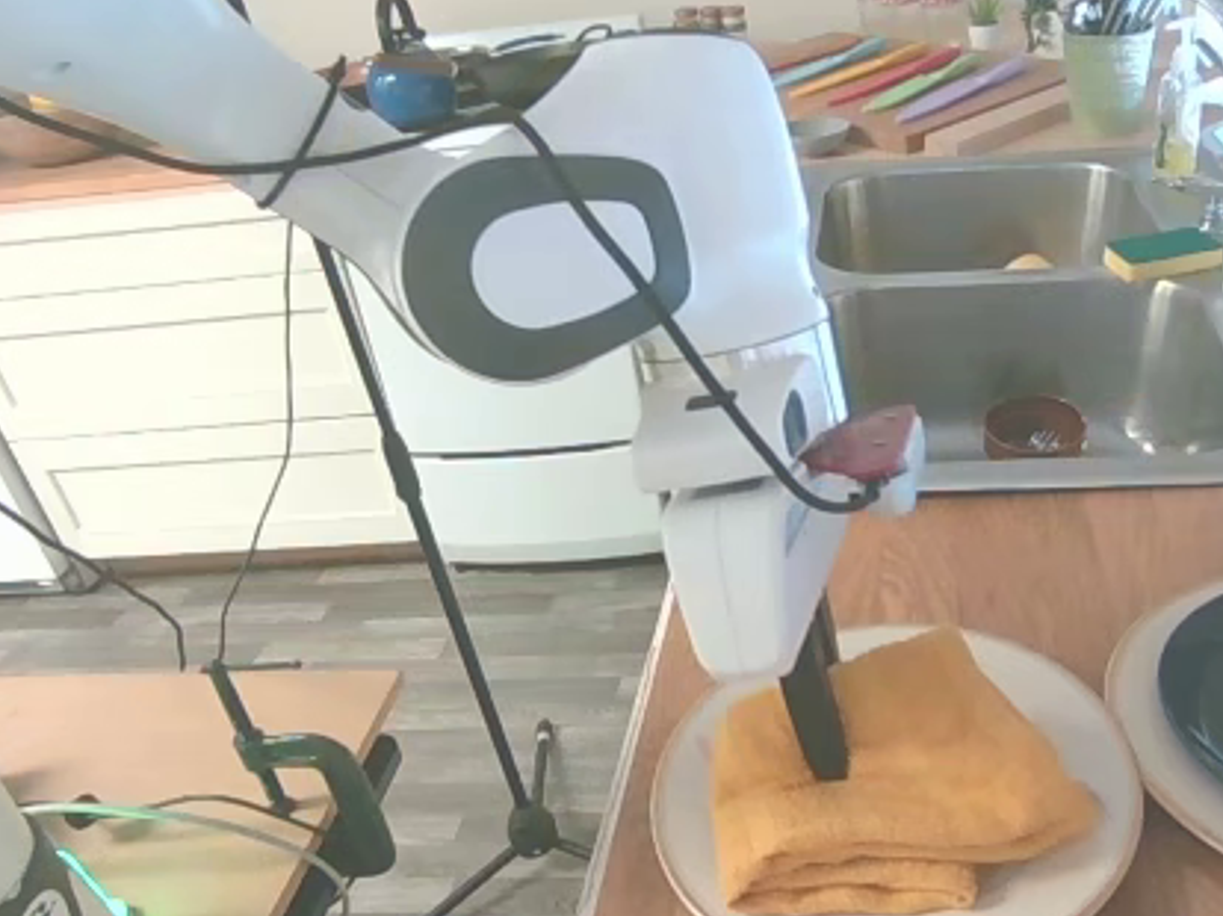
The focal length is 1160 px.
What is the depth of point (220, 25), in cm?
47.4
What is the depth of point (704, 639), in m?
0.462
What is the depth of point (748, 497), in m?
0.455
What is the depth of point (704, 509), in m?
0.458
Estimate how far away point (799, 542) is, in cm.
50.5
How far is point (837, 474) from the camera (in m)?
0.606
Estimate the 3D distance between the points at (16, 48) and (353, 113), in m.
0.142
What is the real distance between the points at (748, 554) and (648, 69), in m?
0.195
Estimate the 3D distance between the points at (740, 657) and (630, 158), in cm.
20.2
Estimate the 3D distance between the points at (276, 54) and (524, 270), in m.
0.173
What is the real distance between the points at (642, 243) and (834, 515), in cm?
19.2
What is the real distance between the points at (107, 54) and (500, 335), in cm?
17.8
